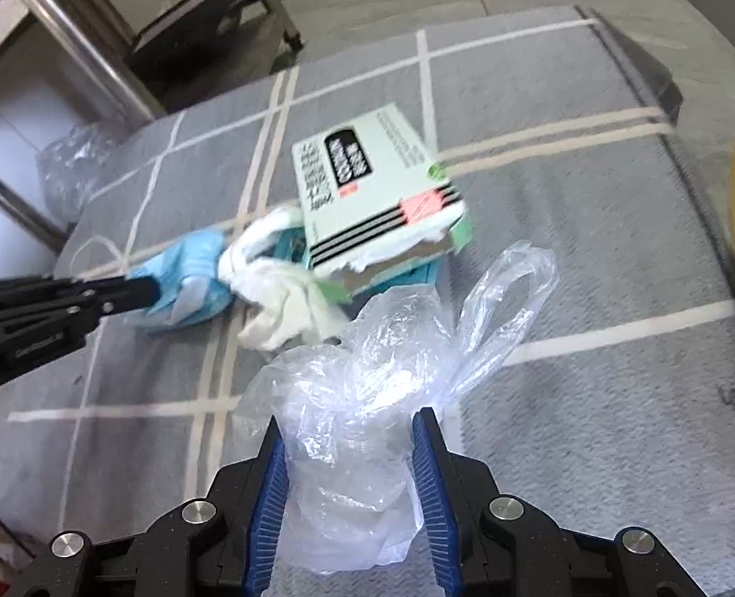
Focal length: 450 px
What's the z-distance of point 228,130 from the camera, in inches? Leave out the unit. 13.9
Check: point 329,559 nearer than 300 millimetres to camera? Yes
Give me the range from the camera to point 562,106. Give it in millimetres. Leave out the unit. 231
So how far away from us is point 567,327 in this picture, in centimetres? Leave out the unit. 17.2
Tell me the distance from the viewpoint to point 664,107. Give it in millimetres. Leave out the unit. 324
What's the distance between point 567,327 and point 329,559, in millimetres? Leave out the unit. 127
